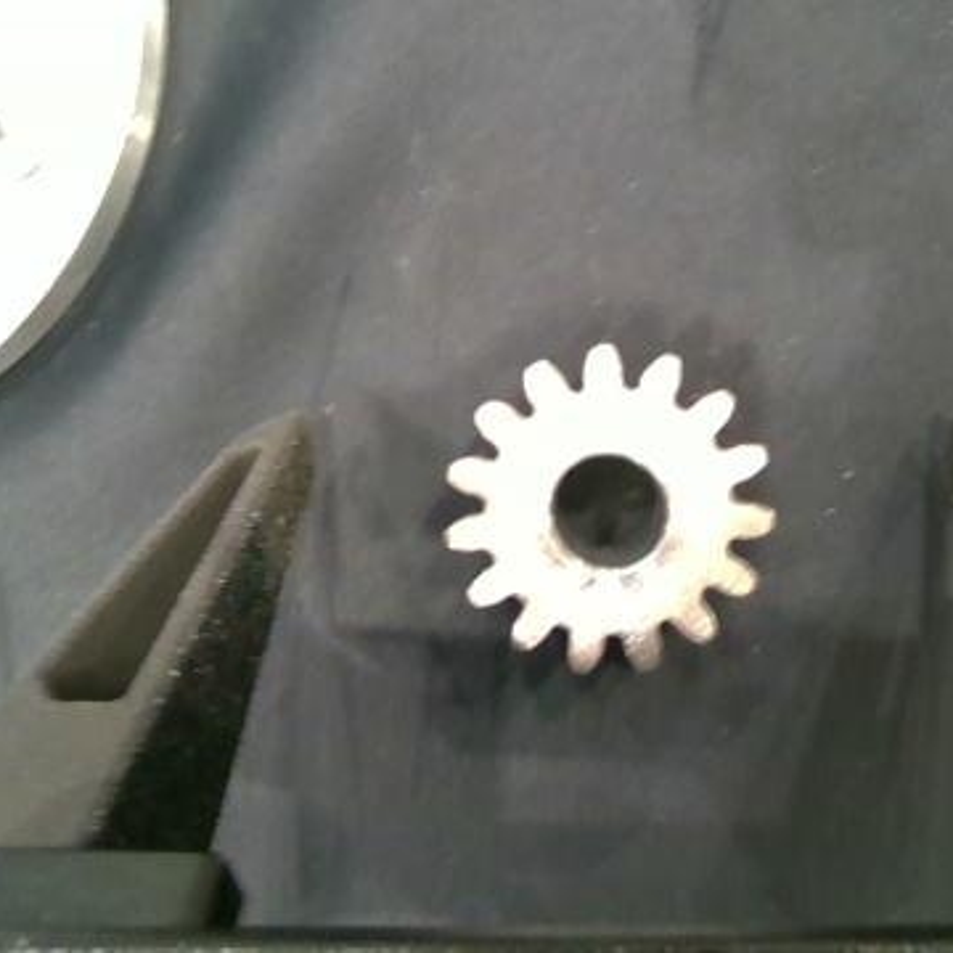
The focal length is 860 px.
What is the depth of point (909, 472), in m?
0.131
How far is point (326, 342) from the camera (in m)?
0.134
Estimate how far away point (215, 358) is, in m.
0.136
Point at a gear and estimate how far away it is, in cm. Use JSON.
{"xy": [610, 520], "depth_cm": 13.1}
